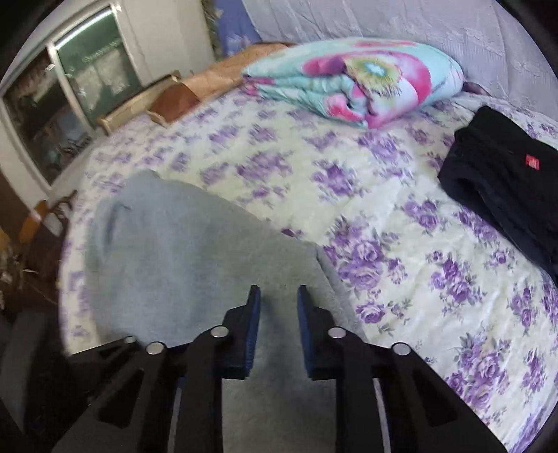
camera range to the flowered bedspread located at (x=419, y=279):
6.1 inches
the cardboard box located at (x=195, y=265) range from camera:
not in frame
